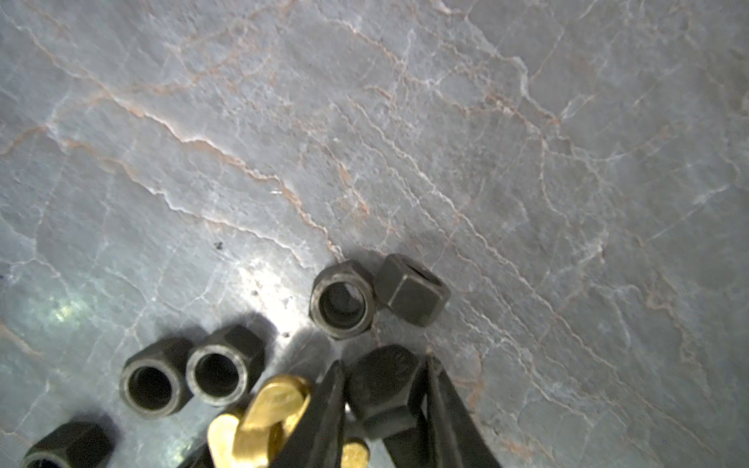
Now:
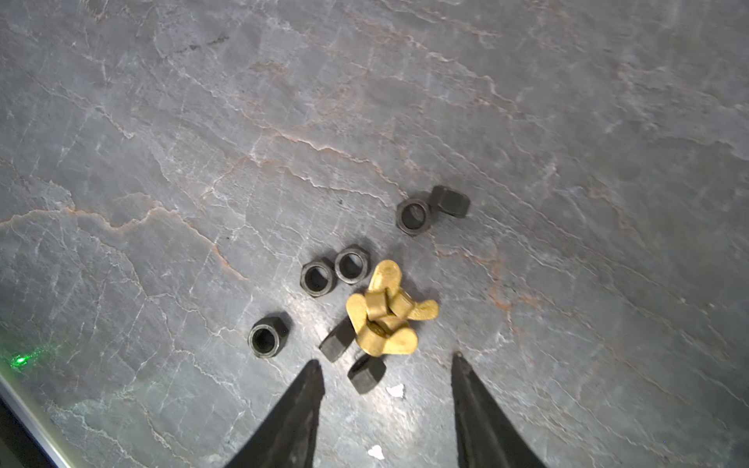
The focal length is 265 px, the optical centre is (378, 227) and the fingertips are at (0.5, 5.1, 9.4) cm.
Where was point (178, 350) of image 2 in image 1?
out of view
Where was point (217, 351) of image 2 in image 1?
out of view
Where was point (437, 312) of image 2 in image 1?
[366, 461]
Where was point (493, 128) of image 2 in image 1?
[511, 160]
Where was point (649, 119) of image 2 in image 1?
out of view
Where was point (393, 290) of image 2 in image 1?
[289, 428]
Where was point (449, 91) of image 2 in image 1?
[444, 74]
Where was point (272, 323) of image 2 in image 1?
[71, 445]
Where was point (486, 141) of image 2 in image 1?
[495, 180]
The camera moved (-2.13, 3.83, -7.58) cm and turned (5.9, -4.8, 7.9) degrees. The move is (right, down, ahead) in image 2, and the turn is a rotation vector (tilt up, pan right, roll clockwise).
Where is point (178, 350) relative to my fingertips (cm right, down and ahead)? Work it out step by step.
In image 1: out of view, so can't triangulate
Depth by eye ≈ 18.3 cm
Right of the camera ≈ -13.9 cm
Down from the camera ≈ 7.9 cm
Offset = (right, down, depth) − fingertips = (-13.9, 7.9, 18.3) − (0.5, 5.1, 9.4) = (-14.4, 2.8, 8.9) cm
Between the fingers? no
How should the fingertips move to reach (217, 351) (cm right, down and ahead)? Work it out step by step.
In image 1: out of view, so can't triangulate
Depth by eye ≈ 18.0 cm
Right of the camera ≈ -11.1 cm
Down from the camera ≈ 7.9 cm
Offset = (right, down, depth) − fingertips = (-11.1, 7.9, 18.0) − (0.5, 5.1, 9.4) = (-11.6, 2.8, 8.6) cm
Between the fingers? no
